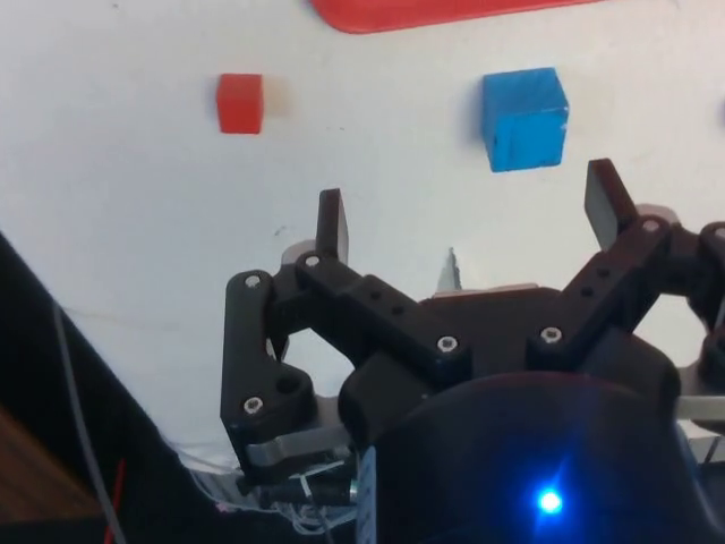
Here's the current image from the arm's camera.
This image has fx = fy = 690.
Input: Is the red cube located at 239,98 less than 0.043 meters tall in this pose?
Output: yes
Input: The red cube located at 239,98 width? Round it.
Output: approximately 0.03 meters
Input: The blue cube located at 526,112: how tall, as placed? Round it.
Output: approximately 0.05 meters
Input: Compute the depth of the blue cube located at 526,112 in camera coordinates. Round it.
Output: approximately 0.45 meters
